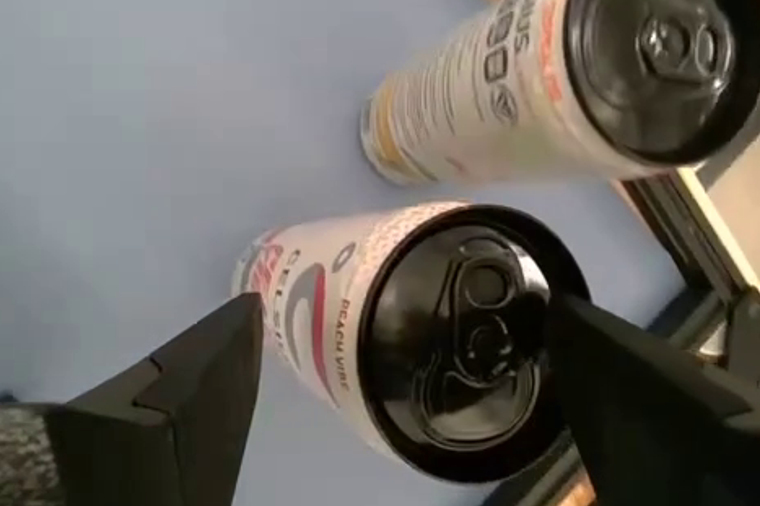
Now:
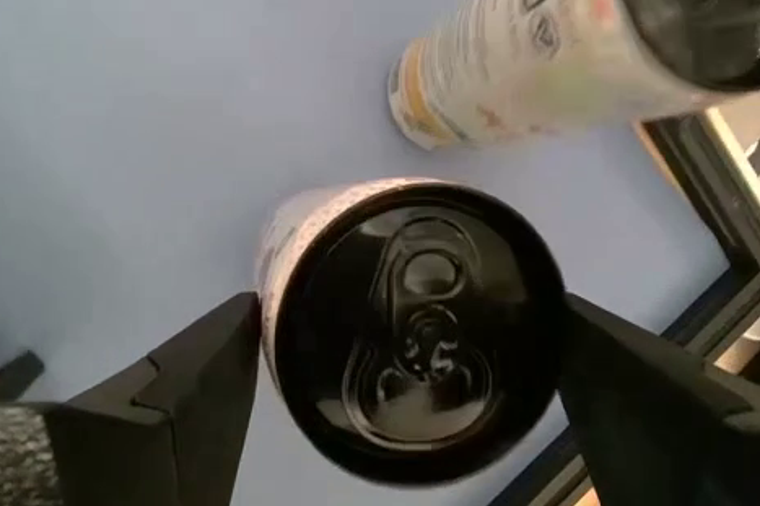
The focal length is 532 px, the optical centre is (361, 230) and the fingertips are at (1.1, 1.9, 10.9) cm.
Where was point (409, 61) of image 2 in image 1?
[379, 106]
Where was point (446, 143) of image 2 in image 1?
[417, 181]
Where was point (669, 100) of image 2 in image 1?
[613, 170]
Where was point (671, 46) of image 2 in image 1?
[617, 126]
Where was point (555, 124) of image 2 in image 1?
[516, 178]
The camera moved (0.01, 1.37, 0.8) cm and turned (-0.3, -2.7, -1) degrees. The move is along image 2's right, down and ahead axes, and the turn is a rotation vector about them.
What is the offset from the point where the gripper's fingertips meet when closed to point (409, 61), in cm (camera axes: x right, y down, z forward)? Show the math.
Match in image 1: (379, 106)
Lens distortion: small
Without the rotation = (379, 106) rotated by (0.3, 2.7, 1) degrees = (406, 103)
Shift in y = 103 - 61 = 42 px
Pixels from centre = 103 - 230 = -127 px
Depth = (focal length * move down - pixels from centre * move ahead) / shift = (532 * 1.37 - (-127) * 0.8) / 42 = (728.84 - (-101.6)) / 42 = 830.44 / 42 = 19.8 cm
Right of the camera = (x - centre x) * depth / focal length = (409 - 361) * 19.8 / 532 = 1.8 cm
Down from the camera = (y - centre y) * depth / focal length = (61 - 230) * 19.8 / 532 = -6.3 cm
Offset = (right, down, depth) - fingertips = (1.8, -6.3, 19.8) - (1.1, 1.9, 10.9) = (0.7, -8.2, 8.9) cm
Would the fingertips close on that exact spot? no
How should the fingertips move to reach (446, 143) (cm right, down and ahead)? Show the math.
Match in image 1: (417, 181)
Lens distortion: small
Without the rotation = (417, 181) rotated by (0.3, 2.7, 1) degrees = (443, 179)
Shift in y = 179 - 143 = 36 px
Pixels from centre = 179 - 230 = -51 px
Depth = (focal length * move down - pixels from centre * move ahead) / shift = (532 * 1.37 - (-51) * 0.8) / 36 = (728.84 - (-40.8)) / 36 = 769.64 / 36 = 21.4 cm
Right of the camera = (x - centre x) * depth / focal length = (446 - 361) * 21.4 / 532 = 3.4 cm
Down from the camera = (y - centre y) * depth / focal length = (143 - 230) * 21.4 / 532 = -3.5 cm
Offset = (right, down, depth) - fingertips = (3.4, -3.5, 21.4) - (1.1, 1.9, 10.9) = (2.3, -5.4, 10.5) cm
Would the fingertips close on that exact spot? no
